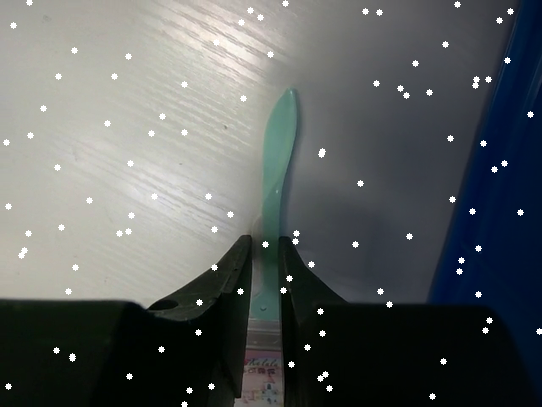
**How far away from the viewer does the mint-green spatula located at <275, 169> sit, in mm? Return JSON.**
{"estimate_mm": 140}

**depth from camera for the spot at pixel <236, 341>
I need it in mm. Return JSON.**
{"estimate_mm": 93}

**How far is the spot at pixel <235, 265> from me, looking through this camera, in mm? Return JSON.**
{"estimate_mm": 105}

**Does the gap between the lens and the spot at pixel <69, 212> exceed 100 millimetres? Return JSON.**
{"estimate": true}

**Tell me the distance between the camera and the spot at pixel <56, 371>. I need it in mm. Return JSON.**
{"estimate_mm": 30}

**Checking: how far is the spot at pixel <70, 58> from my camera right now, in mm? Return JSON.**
{"estimate_mm": 130}

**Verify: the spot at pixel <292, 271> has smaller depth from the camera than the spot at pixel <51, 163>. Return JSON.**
{"estimate": true}

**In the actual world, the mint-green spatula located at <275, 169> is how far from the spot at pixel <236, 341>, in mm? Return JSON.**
{"estimate_mm": 72}

